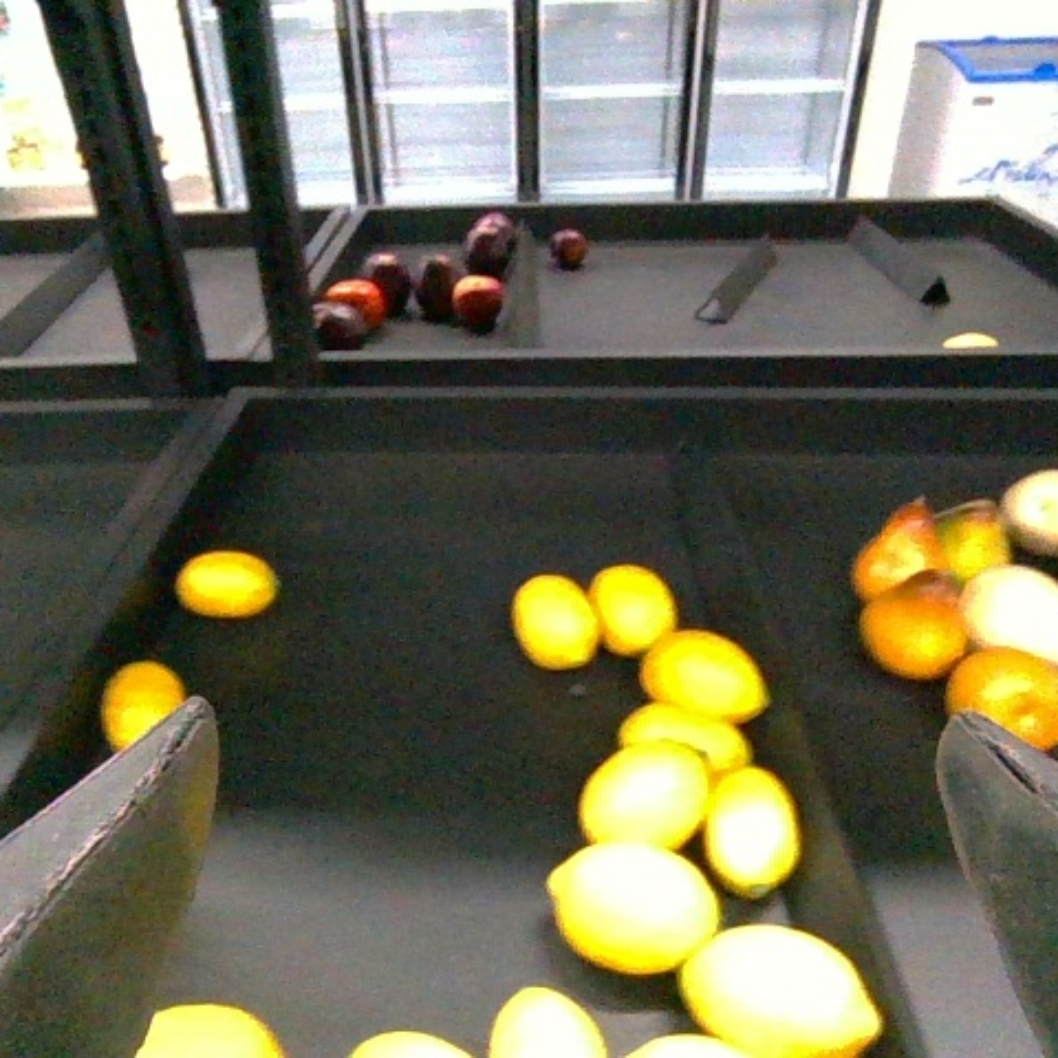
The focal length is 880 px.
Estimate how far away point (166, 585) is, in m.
0.743
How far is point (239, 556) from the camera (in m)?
0.776
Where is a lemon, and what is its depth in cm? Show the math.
Pixel: (635, 904)
Opposite edges: (586, 846), (681, 965)
Size in pixels = √((681 - 586)² + (965 - 846)²) = 152 px
True size ≈ 7.9 cm
Depth = focal length × true size / size in pixels = 880 × 7.9 / 152 = 45.7 cm
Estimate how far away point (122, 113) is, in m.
0.838
